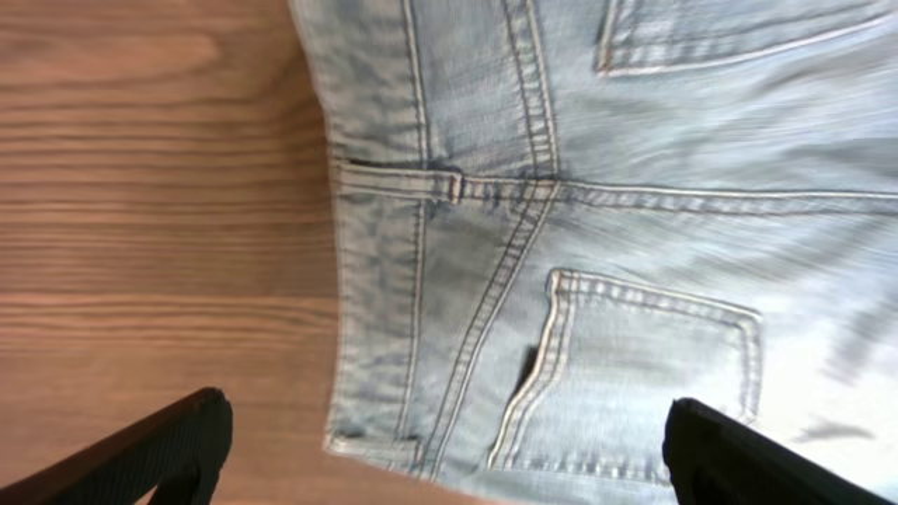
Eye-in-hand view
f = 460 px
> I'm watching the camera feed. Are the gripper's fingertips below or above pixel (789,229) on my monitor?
below
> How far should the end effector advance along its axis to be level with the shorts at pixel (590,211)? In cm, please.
12.4 cm
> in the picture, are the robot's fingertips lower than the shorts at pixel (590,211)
yes
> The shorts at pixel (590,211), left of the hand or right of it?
right
